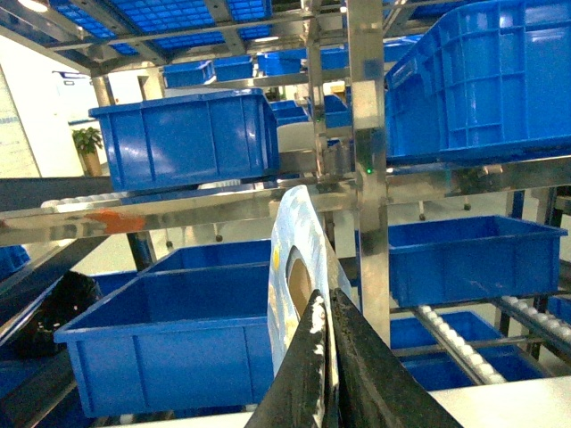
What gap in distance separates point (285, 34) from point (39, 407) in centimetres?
104.2

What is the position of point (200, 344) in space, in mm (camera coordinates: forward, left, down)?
(612, 161, 213)

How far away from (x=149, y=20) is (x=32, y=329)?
0.956 metres

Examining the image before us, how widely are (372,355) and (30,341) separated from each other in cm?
132.4

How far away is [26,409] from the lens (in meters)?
0.683

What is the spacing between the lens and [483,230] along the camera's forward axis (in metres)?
1.245

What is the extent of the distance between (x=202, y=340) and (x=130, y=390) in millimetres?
163

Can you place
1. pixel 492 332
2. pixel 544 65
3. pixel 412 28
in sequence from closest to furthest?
pixel 544 65 → pixel 412 28 → pixel 492 332

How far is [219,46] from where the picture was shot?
100.2 centimetres

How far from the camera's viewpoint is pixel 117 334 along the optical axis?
1.990 feet

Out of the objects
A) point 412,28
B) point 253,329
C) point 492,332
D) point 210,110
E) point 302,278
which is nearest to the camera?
point 302,278

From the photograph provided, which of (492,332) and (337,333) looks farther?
(492,332)

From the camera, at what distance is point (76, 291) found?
110.5 cm

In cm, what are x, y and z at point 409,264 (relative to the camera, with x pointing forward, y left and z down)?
(96.2, -30.9, 11.8)

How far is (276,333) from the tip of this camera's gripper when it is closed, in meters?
0.088

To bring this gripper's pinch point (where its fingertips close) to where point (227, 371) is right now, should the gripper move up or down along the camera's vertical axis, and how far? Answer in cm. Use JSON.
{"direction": "down", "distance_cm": 24.1}

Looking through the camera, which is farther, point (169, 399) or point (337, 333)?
point (169, 399)

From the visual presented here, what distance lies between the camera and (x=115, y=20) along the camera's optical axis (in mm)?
760

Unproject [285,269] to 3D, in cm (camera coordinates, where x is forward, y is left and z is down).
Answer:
(15.7, 0.4, 2.1)

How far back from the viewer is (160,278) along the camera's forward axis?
944 mm

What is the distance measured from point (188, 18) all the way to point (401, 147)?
22.82 inches

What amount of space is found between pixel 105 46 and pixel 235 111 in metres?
0.521

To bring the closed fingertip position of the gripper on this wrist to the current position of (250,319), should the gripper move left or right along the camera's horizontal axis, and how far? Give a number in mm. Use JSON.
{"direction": "left", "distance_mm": 83}

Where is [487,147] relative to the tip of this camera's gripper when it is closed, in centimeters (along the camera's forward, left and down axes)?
(32.5, -22.1, -11.0)

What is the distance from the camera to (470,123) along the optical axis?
0.429m

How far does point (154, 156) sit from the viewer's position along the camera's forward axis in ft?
2.410
